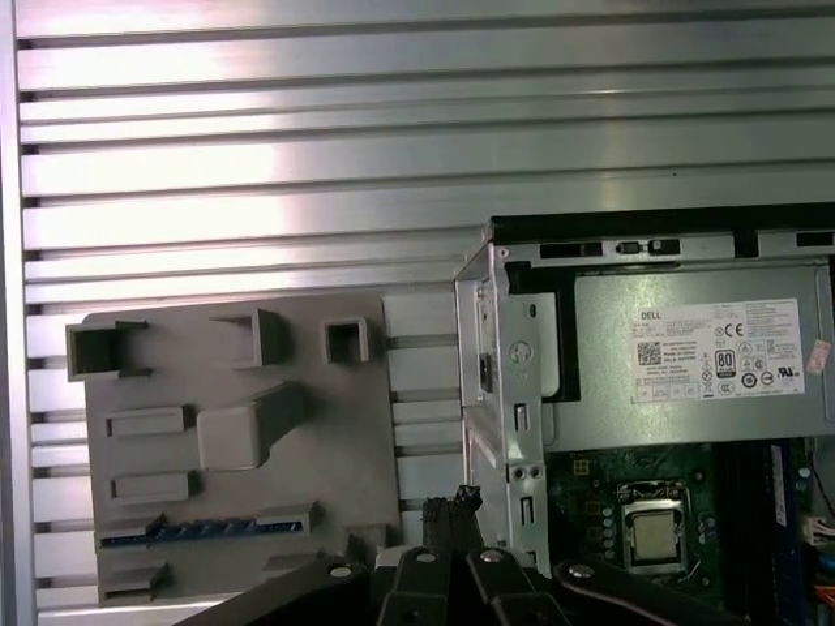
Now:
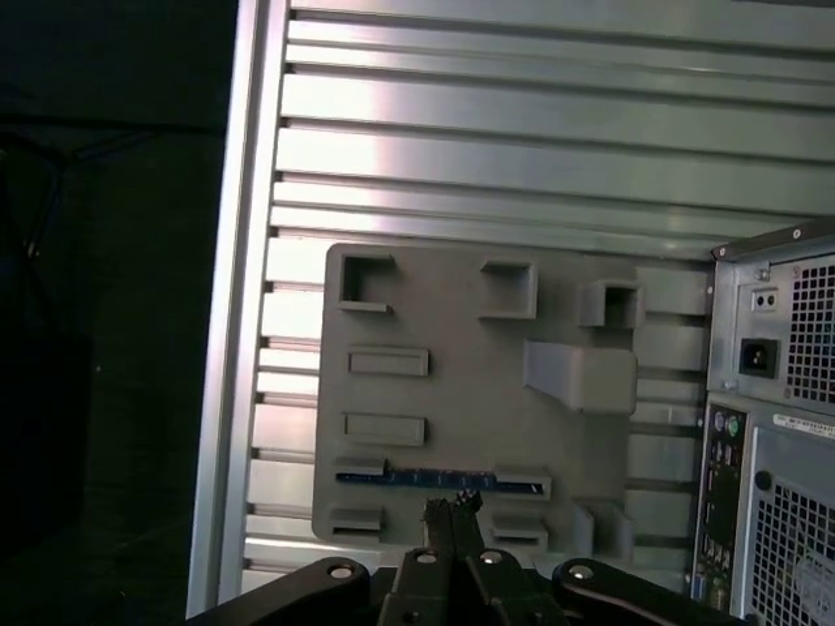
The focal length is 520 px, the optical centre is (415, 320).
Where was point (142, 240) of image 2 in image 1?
hidden
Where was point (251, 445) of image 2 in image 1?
[33, 521]
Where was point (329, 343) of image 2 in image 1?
[91, 412]
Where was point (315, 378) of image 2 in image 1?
[85, 447]
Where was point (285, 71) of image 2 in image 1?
[22, 152]
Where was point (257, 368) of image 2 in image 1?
[31, 444]
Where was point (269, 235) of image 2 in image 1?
[27, 314]
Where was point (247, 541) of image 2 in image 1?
[39, 616]
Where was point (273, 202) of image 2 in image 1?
[26, 281]
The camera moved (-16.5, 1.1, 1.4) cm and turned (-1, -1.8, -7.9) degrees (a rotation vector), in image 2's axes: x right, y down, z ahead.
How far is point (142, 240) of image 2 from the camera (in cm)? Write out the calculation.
In image 1: hidden, so can't triangulate
Depth ~ 115.6 cm
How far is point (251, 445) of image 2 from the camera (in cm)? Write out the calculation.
In image 1: (33, 521)
Lens distortion: small
Corrected for the turn = (33, 521) rotated by (1, 1.8, 7.9) degrees = (37, 455)
Shift in x = 37 - 251 = -214 px
Pixels from centre = 37 - 415 = -378 px
Depth = (focal length * move right - pixels from centre * move ahead) / shift = (520 * (-16.5) - (-378) * 1.4) / (-214) = (-8580 - (-529.2)) / (-214) = -8050.8 / (-214) = 37.6 cm
